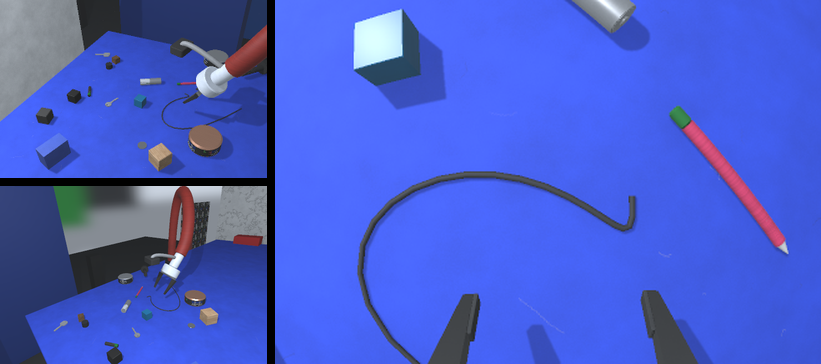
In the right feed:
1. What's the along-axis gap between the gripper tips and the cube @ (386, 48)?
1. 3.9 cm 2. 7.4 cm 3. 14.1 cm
2. 7.4 cm
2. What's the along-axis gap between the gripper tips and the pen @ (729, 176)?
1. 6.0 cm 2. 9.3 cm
1. 6.0 cm
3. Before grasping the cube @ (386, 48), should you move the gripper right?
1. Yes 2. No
2. No
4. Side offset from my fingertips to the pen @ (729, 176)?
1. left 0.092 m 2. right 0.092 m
2. right 0.092 m
